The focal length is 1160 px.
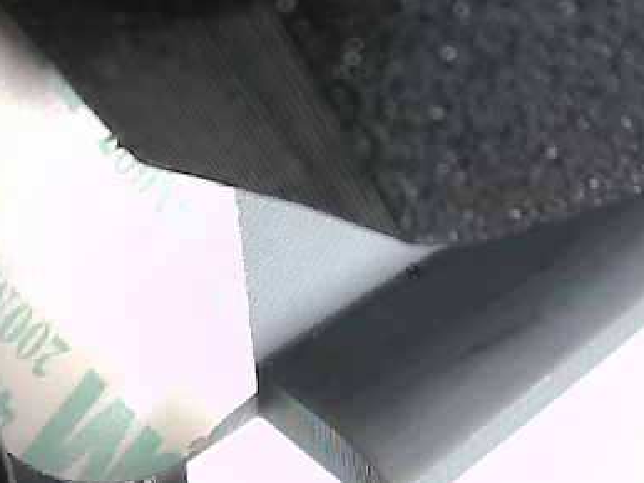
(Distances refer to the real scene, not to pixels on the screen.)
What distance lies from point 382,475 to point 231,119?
0.059 meters

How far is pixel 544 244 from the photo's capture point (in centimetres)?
13.9

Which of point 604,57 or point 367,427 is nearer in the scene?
point 604,57

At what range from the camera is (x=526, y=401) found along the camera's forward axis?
0.124m

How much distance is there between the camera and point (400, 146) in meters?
0.061

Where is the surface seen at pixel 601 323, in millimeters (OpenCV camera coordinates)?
(32, 9, 131)

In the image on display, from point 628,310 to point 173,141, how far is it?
8.0cm

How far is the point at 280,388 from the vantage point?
0.395 ft

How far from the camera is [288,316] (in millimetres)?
120

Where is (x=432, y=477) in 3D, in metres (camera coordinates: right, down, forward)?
(0.011, 0.024, 0.115)

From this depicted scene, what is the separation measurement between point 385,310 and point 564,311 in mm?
21

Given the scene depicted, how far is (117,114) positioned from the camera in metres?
0.070

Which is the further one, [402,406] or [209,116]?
[402,406]

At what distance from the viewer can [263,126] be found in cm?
6.2

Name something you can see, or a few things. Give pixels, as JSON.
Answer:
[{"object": "printed protective film", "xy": [57, 311]}]

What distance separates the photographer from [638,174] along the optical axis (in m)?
0.068
